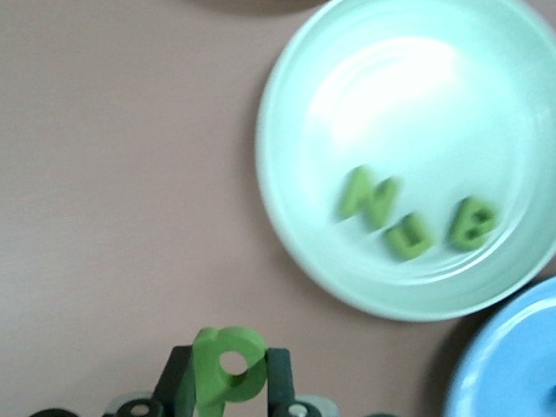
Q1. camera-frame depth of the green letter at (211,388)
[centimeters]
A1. About 15.4 centimetres

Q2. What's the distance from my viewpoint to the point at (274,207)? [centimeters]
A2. About 25.8 centimetres

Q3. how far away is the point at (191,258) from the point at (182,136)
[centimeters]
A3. About 7.3 centimetres

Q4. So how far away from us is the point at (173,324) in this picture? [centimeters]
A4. About 27.9 centimetres

